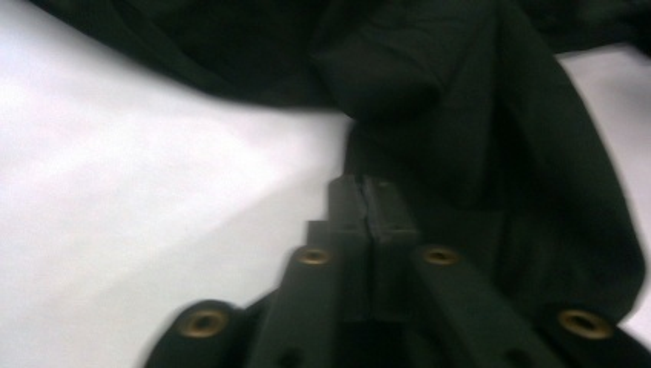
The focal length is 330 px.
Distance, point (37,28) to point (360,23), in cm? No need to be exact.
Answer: 11 centimetres
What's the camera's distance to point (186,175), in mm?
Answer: 110 millimetres
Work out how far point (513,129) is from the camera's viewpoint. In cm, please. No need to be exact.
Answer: 13 centimetres
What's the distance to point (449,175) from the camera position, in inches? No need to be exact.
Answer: 5 inches
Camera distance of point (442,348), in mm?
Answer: 58 millimetres
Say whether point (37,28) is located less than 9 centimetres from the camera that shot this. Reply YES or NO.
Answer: NO
